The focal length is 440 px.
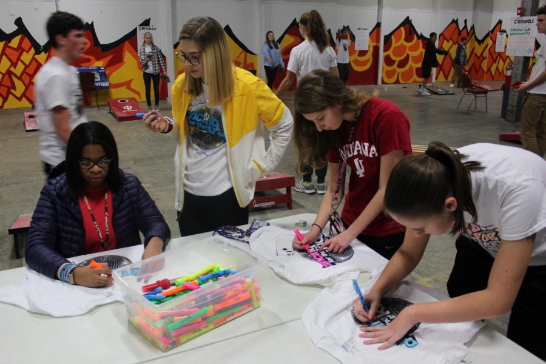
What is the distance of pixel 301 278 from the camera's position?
5.17 ft

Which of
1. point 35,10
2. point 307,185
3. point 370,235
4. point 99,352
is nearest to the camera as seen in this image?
point 99,352

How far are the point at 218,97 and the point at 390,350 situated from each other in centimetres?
124

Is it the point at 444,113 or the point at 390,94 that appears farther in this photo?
the point at 390,94

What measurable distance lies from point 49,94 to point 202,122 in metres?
0.88

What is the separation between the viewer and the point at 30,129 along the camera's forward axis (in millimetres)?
6930

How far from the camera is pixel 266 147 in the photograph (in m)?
5.98

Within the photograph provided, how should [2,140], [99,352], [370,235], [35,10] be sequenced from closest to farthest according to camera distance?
[99,352], [370,235], [2,140], [35,10]

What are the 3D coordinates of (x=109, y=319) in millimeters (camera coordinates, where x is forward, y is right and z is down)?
(1395, -514, 432)

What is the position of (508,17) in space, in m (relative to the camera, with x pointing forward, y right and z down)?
(13.65, 7.24, -5.07)

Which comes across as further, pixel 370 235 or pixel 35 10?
pixel 35 10

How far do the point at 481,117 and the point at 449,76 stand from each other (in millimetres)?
6223

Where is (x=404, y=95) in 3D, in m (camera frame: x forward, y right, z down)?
(10.84, 3.23, -2.11)

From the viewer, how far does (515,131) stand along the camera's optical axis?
7031mm

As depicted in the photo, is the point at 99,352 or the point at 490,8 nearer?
the point at 99,352

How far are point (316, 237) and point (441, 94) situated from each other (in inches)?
401

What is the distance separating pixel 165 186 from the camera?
4578 mm

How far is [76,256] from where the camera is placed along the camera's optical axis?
174 centimetres

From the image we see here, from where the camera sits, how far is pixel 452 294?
5.76 feet

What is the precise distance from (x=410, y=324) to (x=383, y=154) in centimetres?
67

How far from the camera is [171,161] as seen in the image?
546 cm

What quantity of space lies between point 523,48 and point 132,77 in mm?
7274

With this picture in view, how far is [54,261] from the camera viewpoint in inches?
62.0
